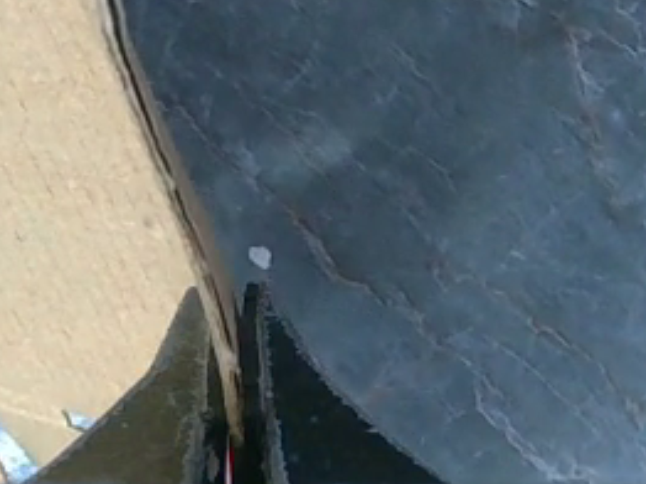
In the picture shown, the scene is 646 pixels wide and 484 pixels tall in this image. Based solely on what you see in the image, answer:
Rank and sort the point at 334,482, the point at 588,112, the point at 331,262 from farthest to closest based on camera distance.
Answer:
the point at 331,262 > the point at 588,112 > the point at 334,482

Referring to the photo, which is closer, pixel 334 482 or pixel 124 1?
pixel 334 482

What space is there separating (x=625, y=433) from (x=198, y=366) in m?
0.195

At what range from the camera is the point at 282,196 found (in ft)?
0.888

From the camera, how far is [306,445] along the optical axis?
89 mm

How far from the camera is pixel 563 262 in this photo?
26.2 cm

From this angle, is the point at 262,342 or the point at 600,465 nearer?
the point at 262,342

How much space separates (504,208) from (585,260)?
25 millimetres

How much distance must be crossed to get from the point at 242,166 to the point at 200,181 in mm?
14

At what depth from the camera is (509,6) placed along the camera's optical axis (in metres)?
0.240

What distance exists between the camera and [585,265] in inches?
10.26

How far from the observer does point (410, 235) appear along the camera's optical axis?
10.53 inches

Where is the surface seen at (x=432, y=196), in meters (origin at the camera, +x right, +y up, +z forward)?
(0.029, 0.012, 0.262)

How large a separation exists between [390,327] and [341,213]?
0.119ft

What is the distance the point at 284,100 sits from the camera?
0.260m

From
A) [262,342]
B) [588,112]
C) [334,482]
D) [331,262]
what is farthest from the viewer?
[331,262]

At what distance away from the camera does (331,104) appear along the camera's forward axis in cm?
25.8

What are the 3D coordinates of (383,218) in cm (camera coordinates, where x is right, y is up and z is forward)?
(1.6, 0.7, 26.7)

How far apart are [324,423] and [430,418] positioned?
19.9cm

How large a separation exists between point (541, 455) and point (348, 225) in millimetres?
87

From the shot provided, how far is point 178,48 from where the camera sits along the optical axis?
0.855 feet

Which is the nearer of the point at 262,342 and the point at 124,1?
the point at 262,342

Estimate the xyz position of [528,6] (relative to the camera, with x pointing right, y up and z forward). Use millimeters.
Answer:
(50, 58, 239)
